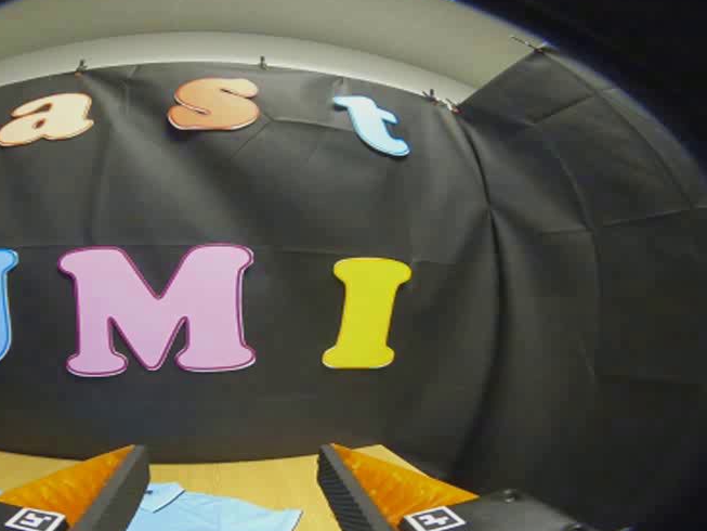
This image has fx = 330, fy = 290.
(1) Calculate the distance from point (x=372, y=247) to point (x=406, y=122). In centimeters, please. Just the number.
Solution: 43.8
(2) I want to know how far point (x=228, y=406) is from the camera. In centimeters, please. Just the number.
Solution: 57.1
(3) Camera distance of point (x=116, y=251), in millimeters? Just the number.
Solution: 457
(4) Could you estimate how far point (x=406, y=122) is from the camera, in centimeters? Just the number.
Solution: 80.1
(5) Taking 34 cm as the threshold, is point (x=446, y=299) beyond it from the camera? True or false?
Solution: True.
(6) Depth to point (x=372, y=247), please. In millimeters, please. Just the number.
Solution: 721
